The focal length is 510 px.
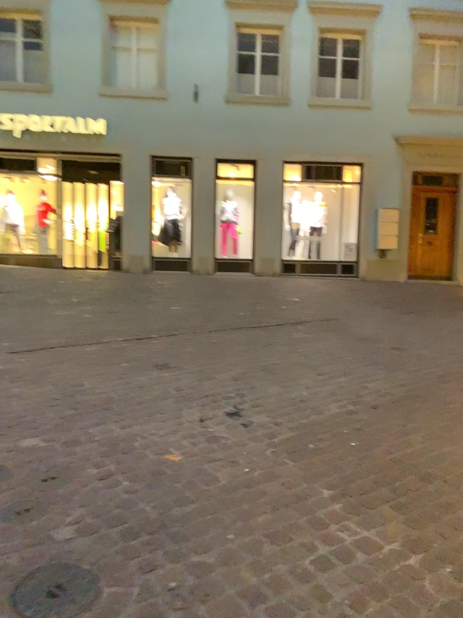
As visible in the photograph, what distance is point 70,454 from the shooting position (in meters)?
2.66

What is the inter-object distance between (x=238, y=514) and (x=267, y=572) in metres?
0.38

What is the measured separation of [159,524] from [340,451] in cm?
119

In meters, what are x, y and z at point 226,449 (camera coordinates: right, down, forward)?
(-0.02, 0.82, 2.84)

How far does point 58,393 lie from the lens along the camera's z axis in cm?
353

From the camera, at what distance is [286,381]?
13.6 feet

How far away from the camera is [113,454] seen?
270 centimetres

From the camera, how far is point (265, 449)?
9.43 feet

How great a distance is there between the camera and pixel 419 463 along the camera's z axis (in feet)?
8.98

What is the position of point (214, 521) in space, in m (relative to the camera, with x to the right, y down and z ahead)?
(-0.07, 0.92, 2.14)

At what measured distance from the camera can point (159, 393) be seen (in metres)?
3.70

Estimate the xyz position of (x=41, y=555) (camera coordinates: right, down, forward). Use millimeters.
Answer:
(-692, 923, 1866)

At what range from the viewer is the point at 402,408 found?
3553 millimetres

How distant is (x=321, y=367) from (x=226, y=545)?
9.03 feet

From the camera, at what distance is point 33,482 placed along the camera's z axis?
7.76ft

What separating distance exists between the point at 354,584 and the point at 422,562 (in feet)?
1.01

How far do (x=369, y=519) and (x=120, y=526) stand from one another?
106cm
